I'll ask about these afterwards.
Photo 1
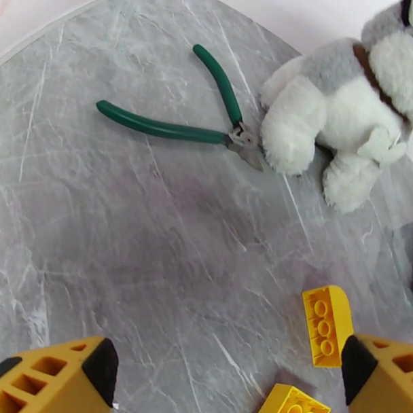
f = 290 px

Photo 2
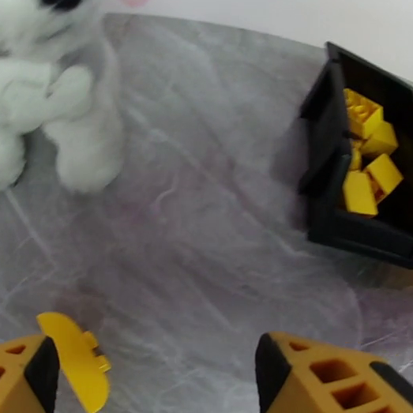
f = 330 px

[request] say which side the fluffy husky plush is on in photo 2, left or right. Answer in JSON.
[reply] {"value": "left"}
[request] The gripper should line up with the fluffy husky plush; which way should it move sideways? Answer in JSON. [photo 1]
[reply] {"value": "right"}
